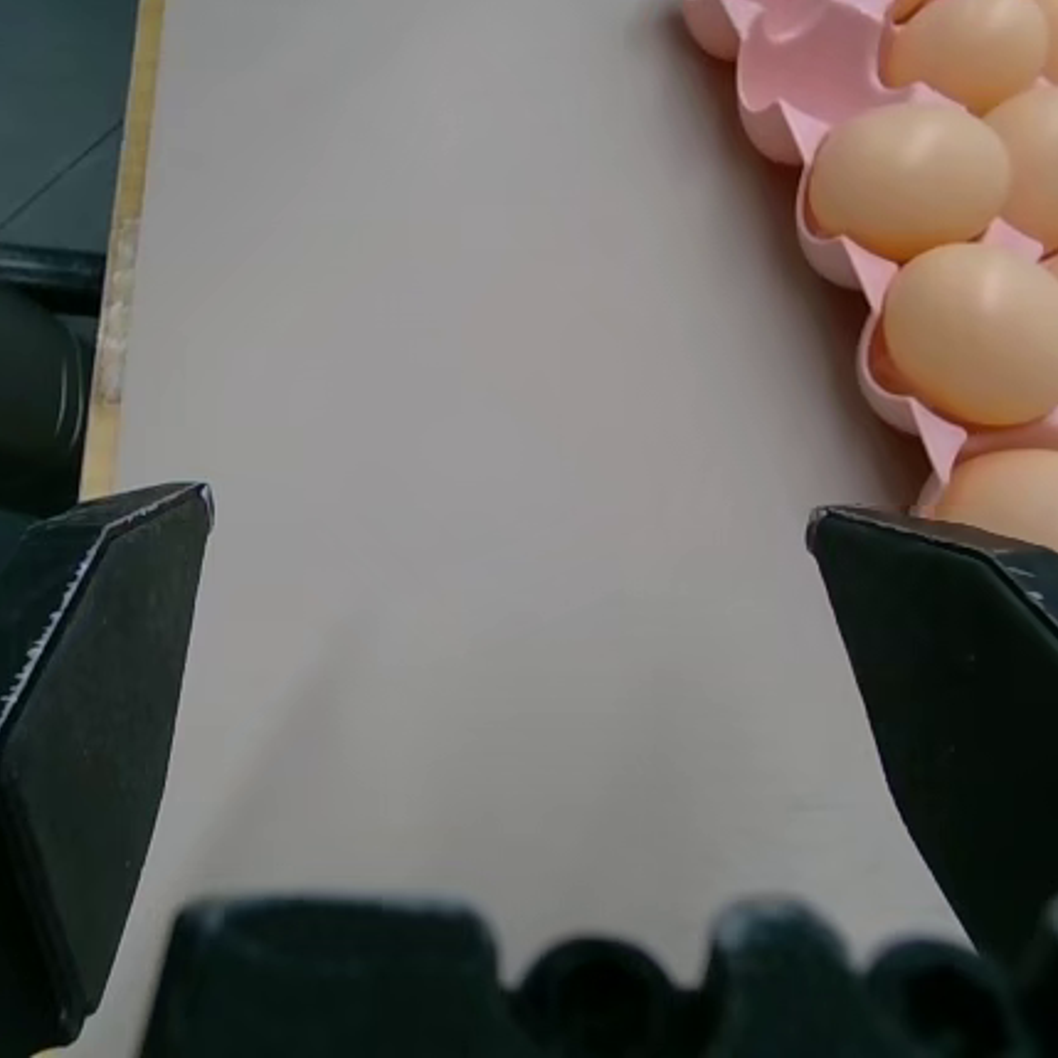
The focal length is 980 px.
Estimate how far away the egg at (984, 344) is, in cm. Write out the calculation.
Physical span ≈ 4.2 cm
Edges: (984, 247), (984, 425)
Span in the image = 425 - 247 = 178 px
Depth = focal length × physical span / span in the image = 980 × 4.2 / 178 = 23.1 cm
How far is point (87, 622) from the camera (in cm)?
6.8
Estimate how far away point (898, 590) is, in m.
0.086
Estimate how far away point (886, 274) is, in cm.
23.9
